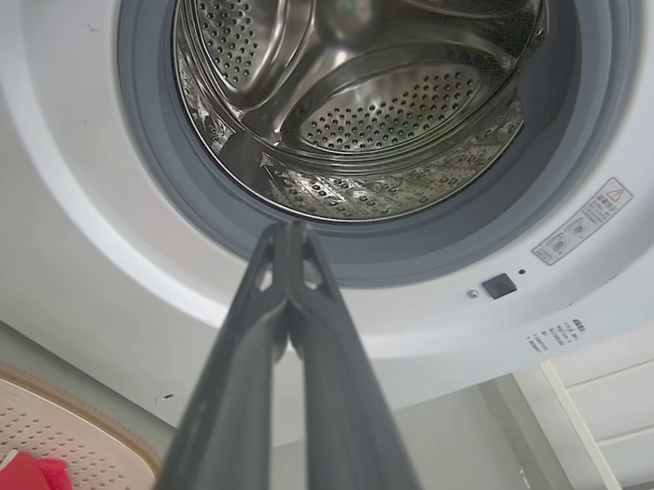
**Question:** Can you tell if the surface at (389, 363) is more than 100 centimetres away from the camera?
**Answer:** no

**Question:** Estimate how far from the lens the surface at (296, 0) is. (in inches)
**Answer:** approx. 22.4 inches

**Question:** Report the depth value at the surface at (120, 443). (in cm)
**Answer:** approx. 39.9 centimetres

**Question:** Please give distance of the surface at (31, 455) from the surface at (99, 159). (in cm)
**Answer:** approx. 30.2 centimetres

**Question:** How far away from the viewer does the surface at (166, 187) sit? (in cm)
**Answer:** approx. 34.7 centimetres

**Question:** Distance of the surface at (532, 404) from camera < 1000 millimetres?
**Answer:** no

